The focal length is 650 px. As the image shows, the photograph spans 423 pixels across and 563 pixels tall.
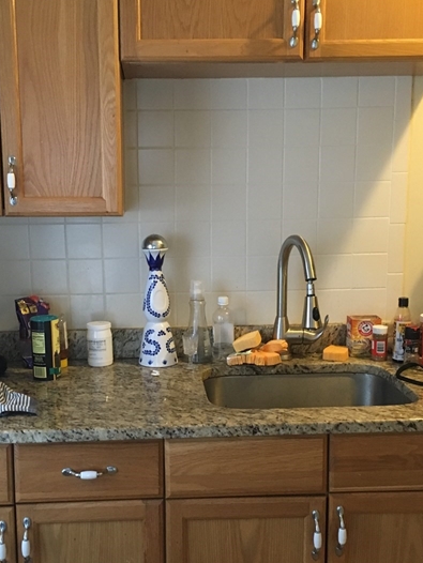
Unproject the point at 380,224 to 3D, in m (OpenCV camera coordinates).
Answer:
(0.52, -0.18, 2.05)

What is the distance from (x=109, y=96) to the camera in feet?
5.30

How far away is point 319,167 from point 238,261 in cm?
38

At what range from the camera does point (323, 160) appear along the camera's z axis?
2011mm

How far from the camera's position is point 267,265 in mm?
2044

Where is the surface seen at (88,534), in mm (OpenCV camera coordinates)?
(-286, 589, 1486)

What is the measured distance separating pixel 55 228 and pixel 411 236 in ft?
3.61

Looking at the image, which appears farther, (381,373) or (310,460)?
(381,373)

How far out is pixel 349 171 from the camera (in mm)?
2022

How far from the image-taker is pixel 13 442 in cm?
143

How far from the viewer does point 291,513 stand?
4.97 feet

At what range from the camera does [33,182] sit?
164 cm

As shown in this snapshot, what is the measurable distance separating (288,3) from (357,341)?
975 millimetres

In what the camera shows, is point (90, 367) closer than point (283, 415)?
No

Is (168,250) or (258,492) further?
(168,250)

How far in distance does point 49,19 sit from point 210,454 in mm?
1112

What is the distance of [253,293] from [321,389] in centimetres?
36

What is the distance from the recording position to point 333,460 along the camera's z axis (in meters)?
1.51

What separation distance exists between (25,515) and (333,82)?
1.47 m

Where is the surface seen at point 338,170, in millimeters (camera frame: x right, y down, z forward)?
(388, -338, 2019)

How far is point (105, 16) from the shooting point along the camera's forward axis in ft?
5.20
